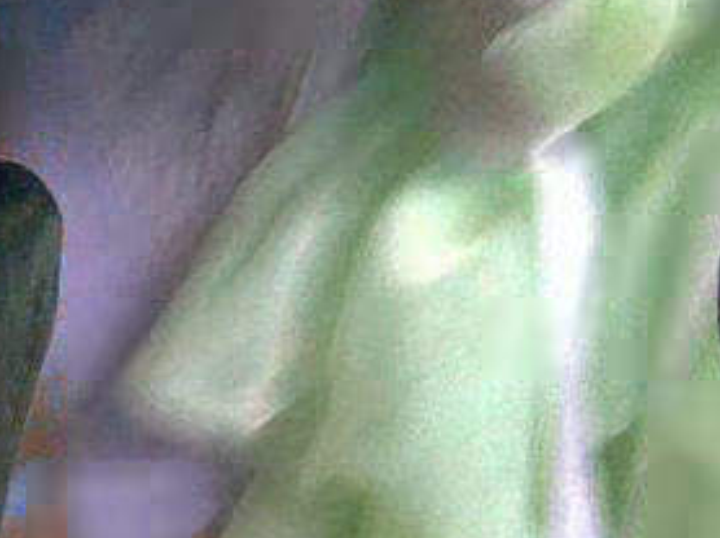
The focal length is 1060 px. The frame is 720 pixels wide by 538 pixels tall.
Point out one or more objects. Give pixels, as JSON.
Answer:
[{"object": "green dress", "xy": [446, 329]}]

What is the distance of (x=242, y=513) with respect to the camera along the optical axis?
36.1cm

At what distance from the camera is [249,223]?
0.335 m

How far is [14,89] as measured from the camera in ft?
1.707

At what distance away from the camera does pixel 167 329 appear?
13.34 inches

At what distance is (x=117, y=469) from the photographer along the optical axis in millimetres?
431

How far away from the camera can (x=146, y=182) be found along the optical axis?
467 mm

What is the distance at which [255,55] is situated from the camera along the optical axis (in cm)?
38.7
